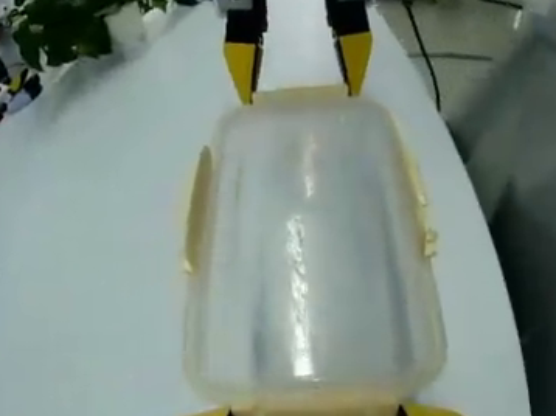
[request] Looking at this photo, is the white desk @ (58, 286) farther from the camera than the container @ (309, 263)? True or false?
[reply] True
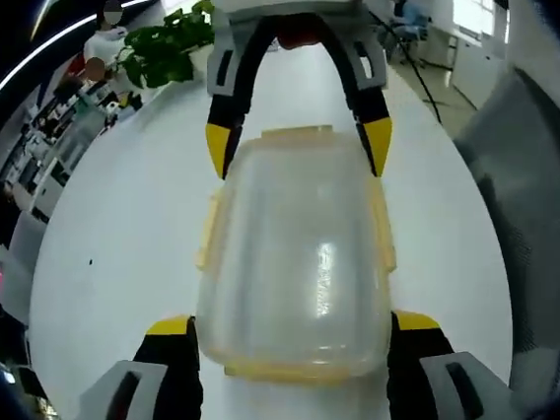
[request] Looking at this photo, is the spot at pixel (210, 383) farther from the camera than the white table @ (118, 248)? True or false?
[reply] False
